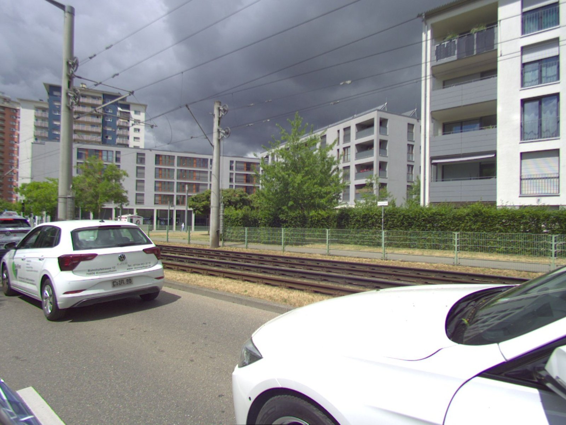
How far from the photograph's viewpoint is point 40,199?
2083 inches

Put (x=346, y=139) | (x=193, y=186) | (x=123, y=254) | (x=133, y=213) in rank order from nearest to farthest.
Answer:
1. (x=123, y=254)
2. (x=346, y=139)
3. (x=133, y=213)
4. (x=193, y=186)

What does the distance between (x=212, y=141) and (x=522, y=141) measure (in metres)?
16.4

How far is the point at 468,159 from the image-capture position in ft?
67.2

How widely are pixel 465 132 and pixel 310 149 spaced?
29.5 ft

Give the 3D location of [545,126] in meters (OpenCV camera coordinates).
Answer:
(13.36, -4.26, 18.18)

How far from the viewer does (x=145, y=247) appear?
18.8 feet

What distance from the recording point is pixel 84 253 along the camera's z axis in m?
5.00

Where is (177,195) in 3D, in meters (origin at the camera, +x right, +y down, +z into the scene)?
(-23.16, -3.66, 77.16)

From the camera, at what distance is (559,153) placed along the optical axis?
58.3ft

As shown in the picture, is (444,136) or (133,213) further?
(133,213)

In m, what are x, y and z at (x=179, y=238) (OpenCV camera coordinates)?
(-9.08, 2.18, 30.82)

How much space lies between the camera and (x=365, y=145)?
50544 mm

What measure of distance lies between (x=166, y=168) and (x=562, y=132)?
70843 millimetres

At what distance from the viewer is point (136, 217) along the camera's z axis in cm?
6472

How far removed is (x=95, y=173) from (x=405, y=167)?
131 ft

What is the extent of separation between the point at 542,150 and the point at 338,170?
10457 millimetres

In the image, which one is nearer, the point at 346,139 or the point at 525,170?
the point at 525,170

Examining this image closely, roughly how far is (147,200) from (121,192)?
34.8 meters

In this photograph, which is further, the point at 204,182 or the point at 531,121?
the point at 204,182

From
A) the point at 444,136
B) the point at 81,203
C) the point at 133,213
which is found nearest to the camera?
the point at 444,136

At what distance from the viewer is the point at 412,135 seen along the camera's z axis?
4953 cm

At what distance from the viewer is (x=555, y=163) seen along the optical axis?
17.8 m
